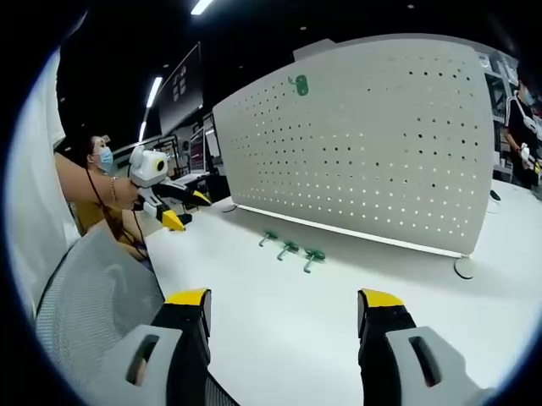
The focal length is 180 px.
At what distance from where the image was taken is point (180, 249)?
0.410 m

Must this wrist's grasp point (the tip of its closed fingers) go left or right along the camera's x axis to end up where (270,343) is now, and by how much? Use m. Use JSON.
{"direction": "left", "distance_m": 0.024}

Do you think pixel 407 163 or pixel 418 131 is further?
pixel 407 163

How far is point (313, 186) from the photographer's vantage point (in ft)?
1.248

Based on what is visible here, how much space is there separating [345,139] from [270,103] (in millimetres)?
195

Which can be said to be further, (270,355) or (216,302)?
(216,302)

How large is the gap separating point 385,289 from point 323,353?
0.130 meters

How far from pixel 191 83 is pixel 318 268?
0.875 m

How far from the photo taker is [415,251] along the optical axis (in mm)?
260

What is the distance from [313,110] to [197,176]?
73.9 centimetres

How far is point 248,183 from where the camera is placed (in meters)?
0.537

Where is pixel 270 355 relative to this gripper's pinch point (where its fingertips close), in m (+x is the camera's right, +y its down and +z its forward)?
(-0.023, 0.116, 0.028)

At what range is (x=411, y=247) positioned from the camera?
0.885 ft

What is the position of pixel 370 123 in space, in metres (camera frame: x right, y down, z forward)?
(0.148, -0.139, 0.246)

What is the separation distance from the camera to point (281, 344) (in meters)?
0.169

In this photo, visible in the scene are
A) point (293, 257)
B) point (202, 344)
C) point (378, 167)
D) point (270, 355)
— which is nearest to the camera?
point (202, 344)

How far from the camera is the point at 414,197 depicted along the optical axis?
9.44 inches

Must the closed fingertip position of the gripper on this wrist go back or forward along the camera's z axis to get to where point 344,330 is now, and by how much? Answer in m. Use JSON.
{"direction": "forward", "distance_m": 0.044}

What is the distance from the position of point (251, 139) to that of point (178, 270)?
373mm

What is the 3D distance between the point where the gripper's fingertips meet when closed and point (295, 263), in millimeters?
189

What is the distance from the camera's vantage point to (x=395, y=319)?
0.207 ft

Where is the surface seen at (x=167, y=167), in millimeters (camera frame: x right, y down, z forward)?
(-245, -89, 323)

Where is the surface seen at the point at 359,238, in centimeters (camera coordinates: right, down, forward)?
(16.2, 6.4, 34.1)

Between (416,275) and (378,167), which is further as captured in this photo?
(378,167)

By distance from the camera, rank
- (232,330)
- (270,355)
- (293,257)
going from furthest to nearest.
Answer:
1. (293,257)
2. (232,330)
3. (270,355)

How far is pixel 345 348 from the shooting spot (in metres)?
0.148

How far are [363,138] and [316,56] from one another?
18.4 centimetres
